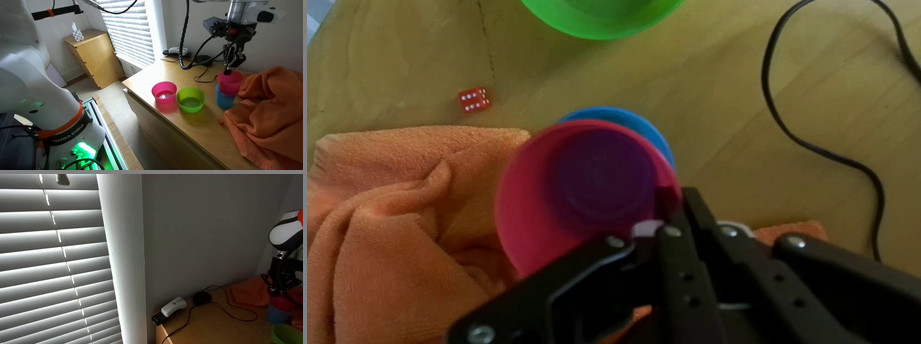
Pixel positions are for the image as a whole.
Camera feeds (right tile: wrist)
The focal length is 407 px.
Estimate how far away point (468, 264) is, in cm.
27.1
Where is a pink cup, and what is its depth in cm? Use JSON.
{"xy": [542, 201], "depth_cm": 19.5}
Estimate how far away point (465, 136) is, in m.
0.286
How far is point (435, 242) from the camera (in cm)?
27.1
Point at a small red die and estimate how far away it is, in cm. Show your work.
Location: (473, 100)
Edge pixels: (460, 104), (488, 96)
Apparent span = √((488 - 460)² + (104 - 96)²) = 29 px
Actual span ≈ 1.9 cm
Depth = focal length × actual span / apparent span = 407 × 1.9 / 29 = 26.7 cm
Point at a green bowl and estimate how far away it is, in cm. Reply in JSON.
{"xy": [604, 1], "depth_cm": 26.6}
